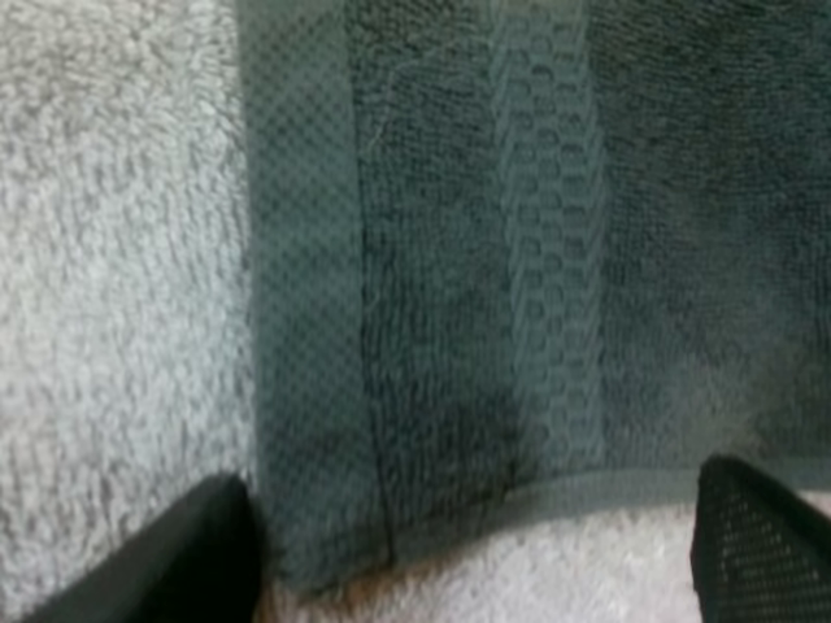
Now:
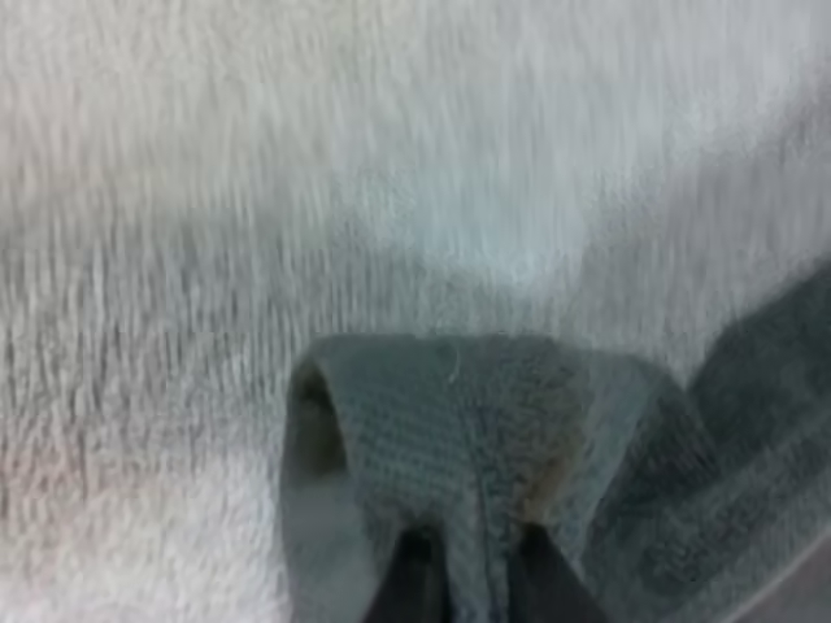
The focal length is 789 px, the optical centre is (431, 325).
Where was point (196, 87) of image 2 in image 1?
out of view
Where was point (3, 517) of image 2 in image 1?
out of view
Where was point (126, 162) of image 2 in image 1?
out of view
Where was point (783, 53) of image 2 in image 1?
out of view
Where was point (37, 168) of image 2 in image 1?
out of view
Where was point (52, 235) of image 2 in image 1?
out of view
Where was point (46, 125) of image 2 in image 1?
out of view
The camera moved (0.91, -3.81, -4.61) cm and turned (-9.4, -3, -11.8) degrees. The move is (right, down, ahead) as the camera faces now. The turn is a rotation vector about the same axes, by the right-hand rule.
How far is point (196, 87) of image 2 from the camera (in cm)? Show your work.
Same point in image 1: out of view, so can't triangulate
Depth by eye ≈ 13.7 cm
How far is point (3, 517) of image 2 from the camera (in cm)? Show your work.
Same point in image 1: out of view, so can't triangulate
Depth by eye ≈ 13.4 cm
